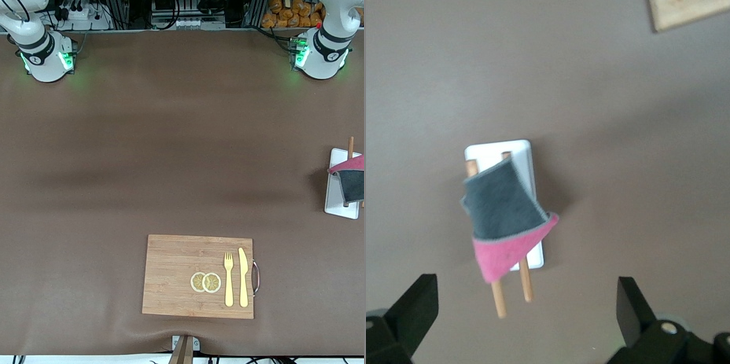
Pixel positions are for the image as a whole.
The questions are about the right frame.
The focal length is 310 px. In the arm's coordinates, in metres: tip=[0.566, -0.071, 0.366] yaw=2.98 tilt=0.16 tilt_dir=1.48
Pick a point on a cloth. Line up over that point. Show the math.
Cloth: at (500, 214)
Going straight down, the gripper lands at: (539, 162)
Gap right in the image ≈ -0.051 m
Gap up in the image ≈ -0.047 m
Image right, in the arm's axes = (cos(yaw), sin(yaw)) = (cos(2.98), sin(2.98)) = (-0.987, 0.161)
Image up, in the arm's axes = (-sin(yaw), cos(yaw)) = (-0.161, -0.987)
Move = gap right · image right + gap up · image up = -0.051 · (-0.987, 0.161) + (-0.047) · (-0.161, -0.987) = (0.058, 0.038) m
New position = tip + move = (0.566, -0.071) + (0.058, 0.038) = (0.624, -0.033) m
Distance to move = √(0.058² + 0.038²) = 0.069 m
Lined up before moving (within 0.02 m)? 0.069 ≥ 0.02, so no
